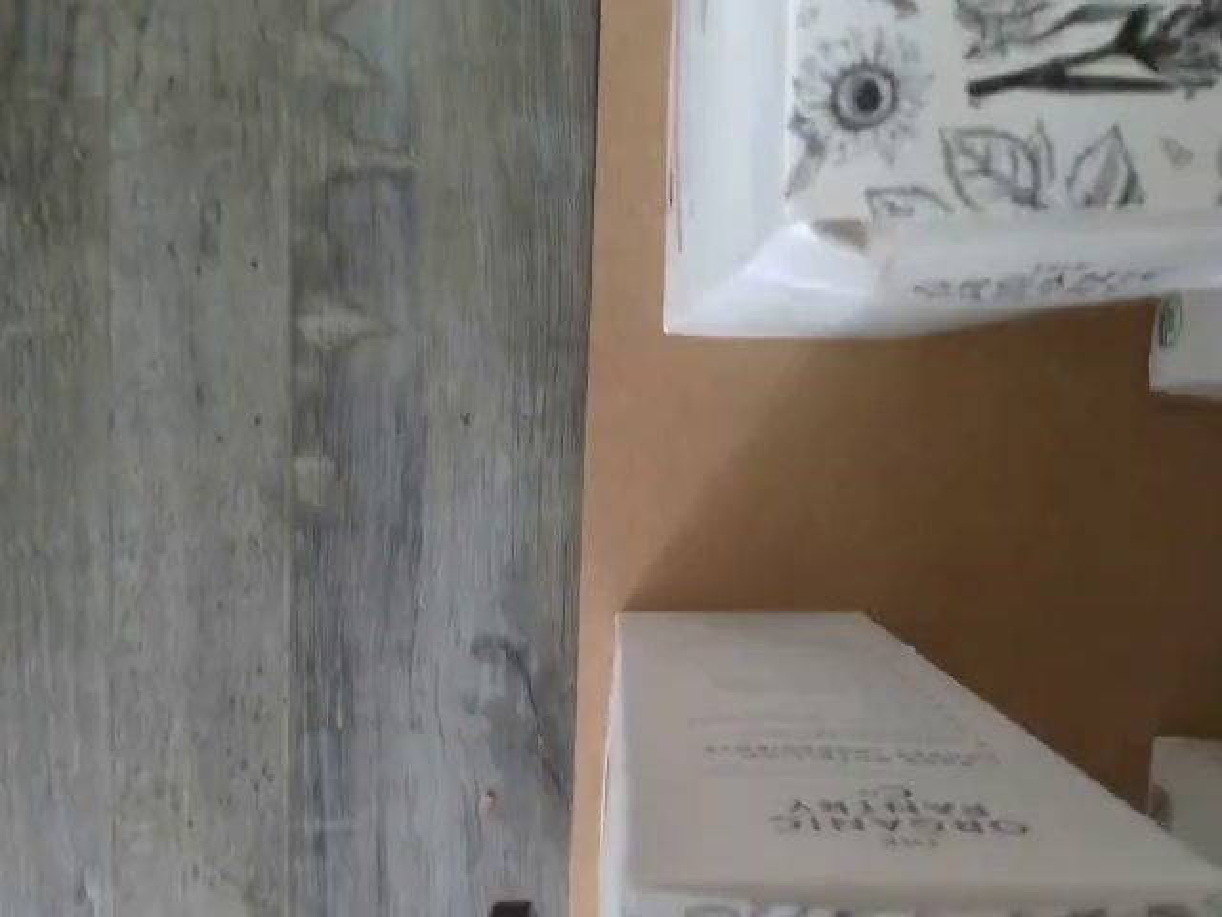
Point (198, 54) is 0.0 centimeters above the floor.
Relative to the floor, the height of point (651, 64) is 7.0 centimeters.
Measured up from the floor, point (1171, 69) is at 25.9 centimeters.
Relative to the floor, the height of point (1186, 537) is 8.1 centimeters.
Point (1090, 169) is 25.8 centimeters above the floor.
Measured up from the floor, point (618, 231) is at 6.9 centimeters.
